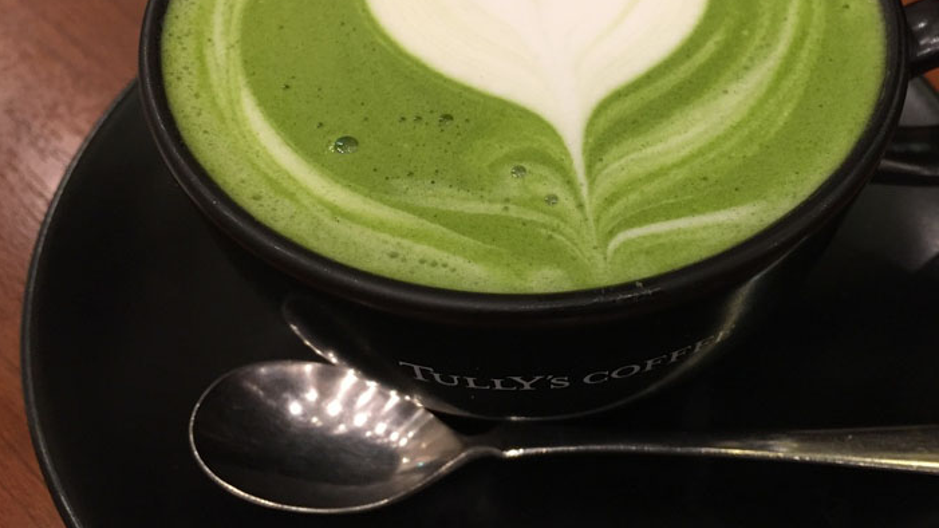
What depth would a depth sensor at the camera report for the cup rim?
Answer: 19.5 cm
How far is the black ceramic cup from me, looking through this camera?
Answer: 19.7 cm
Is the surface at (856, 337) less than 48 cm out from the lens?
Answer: Yes
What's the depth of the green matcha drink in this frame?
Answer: 23.3 cm
